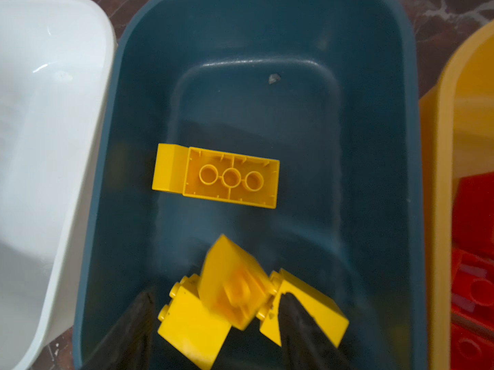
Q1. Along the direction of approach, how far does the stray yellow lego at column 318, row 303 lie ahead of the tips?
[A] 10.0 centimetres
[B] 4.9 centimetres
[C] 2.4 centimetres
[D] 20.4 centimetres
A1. C

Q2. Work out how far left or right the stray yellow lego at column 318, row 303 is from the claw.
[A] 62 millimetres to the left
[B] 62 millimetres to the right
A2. B

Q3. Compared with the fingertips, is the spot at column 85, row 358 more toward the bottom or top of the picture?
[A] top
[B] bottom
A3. B

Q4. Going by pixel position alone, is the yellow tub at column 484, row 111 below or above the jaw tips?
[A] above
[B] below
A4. A

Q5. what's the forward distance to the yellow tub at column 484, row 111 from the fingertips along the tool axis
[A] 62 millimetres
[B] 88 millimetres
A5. B

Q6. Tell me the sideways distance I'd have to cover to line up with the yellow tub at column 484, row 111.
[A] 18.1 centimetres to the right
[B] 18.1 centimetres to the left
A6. A

